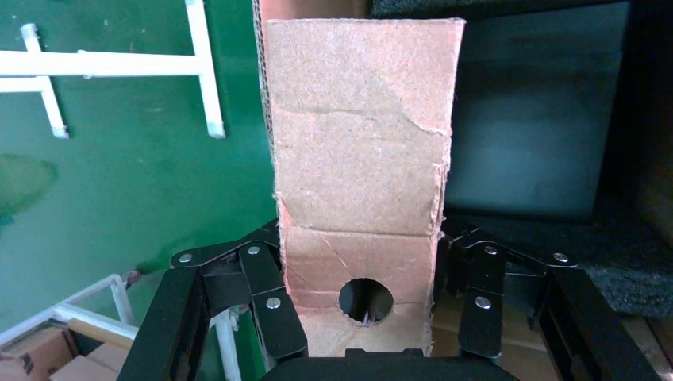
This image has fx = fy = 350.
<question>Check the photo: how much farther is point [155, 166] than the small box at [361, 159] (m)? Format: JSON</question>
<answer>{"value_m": 1.22}</answer>
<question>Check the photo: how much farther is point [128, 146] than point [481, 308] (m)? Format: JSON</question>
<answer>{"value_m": 1.25}</answer>
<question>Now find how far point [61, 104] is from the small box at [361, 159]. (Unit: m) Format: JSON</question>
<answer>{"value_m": 1.74}</answer>
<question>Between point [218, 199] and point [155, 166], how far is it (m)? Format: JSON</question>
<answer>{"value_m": 0.29}</answer>
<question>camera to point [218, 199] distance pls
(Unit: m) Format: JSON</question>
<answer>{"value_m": 1.28}</answer>
